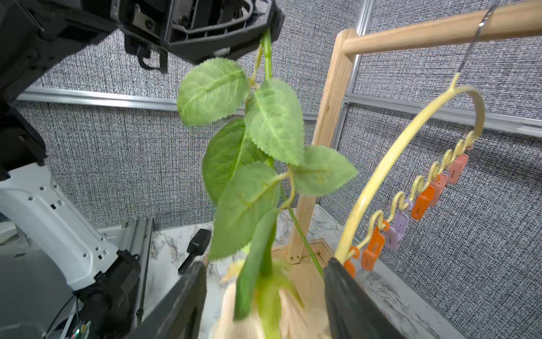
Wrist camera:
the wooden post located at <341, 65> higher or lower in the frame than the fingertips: higher
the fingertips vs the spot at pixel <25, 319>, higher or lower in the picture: higher
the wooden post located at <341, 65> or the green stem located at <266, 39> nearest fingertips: the green stem
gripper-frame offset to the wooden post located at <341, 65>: right: 16.5 centimeters, up: 8.4 centimeters, forward: 39.7 centimeters
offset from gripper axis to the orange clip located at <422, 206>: right: 24.7 centimeters, down: 10.0 centimeters
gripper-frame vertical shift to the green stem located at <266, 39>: up: 10.0 centimeters
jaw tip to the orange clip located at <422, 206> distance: 32.1 centimeters
